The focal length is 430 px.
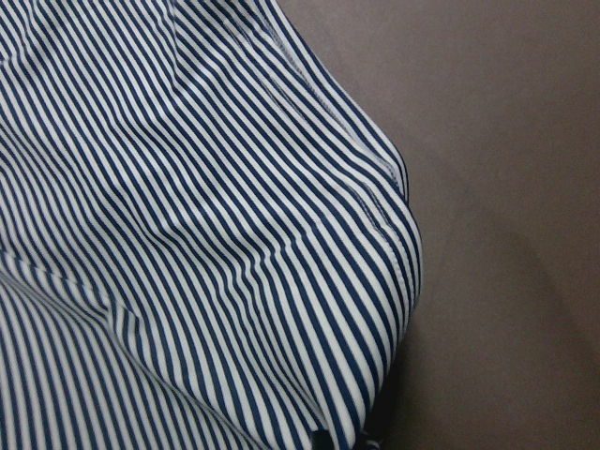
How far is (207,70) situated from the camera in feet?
0.913

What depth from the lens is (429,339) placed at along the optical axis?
9.16 inches

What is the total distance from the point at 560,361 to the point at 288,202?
0.542ft

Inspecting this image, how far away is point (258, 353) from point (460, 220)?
0.133m

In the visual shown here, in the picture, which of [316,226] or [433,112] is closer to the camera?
[316,226]

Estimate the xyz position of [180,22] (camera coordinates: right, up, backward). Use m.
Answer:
(-0.081, 0.135, -0.292)

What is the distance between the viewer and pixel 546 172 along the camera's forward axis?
0.248 metres

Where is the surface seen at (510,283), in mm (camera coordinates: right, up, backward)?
(114, -33, -235)

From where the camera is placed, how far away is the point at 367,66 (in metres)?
0.274

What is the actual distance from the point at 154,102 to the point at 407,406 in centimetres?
23.8

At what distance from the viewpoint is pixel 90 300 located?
283 mm

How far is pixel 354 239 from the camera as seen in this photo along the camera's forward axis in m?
0.210

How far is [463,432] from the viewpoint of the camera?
0.724 ft

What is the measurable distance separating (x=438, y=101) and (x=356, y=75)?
53 mm

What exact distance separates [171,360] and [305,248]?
0.099 metres

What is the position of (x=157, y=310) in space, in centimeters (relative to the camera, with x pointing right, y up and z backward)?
(-8.5, -5.2, -25.7)

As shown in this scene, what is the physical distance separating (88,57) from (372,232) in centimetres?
24.4

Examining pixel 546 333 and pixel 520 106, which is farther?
pixel 520 106

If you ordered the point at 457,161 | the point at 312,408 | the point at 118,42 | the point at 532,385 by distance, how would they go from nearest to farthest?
the point at 312,408, the point at 532,385, the point at 457,161, the point at 118,42

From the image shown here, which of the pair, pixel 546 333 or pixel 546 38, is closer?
pixel 546 333

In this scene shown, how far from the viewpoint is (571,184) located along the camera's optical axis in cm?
24.5

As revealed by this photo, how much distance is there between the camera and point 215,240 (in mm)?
252

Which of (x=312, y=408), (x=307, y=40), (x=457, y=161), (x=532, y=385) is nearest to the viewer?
(x=312, y=408)
